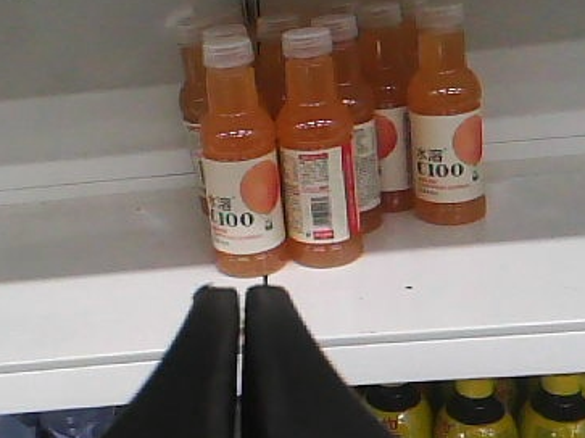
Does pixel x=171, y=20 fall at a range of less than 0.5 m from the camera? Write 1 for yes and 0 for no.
0
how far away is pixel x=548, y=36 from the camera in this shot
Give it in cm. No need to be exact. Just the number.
83
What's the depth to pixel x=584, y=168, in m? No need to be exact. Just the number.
0.83
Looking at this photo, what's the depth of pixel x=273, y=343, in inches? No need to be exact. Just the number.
4
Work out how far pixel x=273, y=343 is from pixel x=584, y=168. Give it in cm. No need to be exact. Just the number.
79
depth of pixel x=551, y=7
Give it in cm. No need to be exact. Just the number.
81
